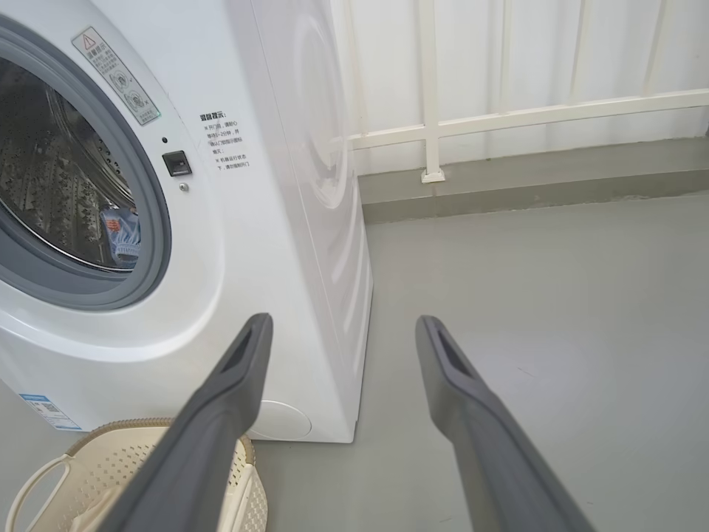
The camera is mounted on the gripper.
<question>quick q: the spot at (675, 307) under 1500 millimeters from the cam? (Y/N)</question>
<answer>Y</answer>
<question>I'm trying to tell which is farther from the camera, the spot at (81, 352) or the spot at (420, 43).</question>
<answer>The spot at (420, 43)</answer>
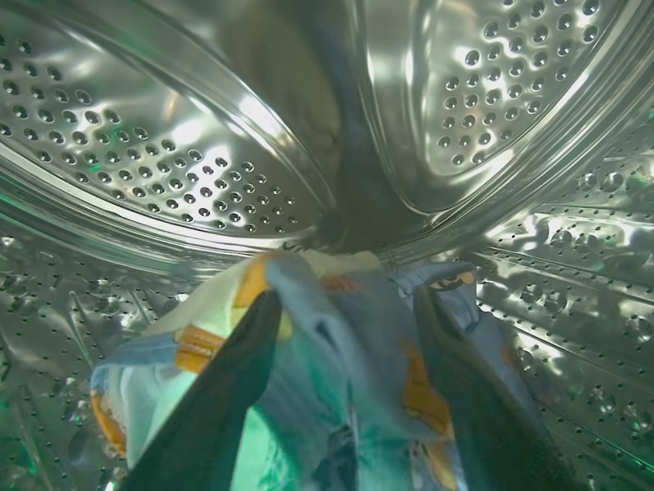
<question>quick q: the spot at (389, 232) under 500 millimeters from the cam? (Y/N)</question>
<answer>Y</answer>
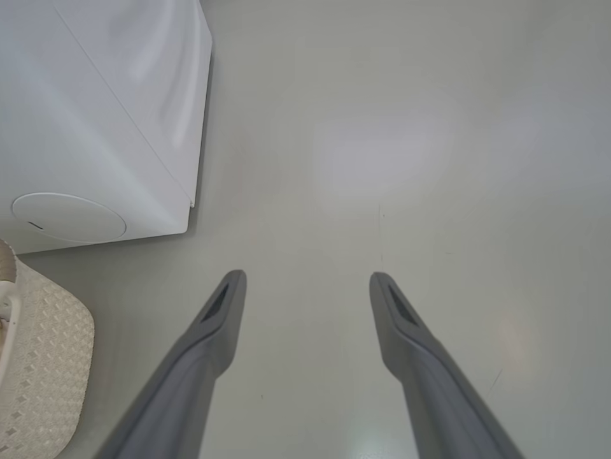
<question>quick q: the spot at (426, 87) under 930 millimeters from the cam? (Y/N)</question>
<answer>Y</answer>
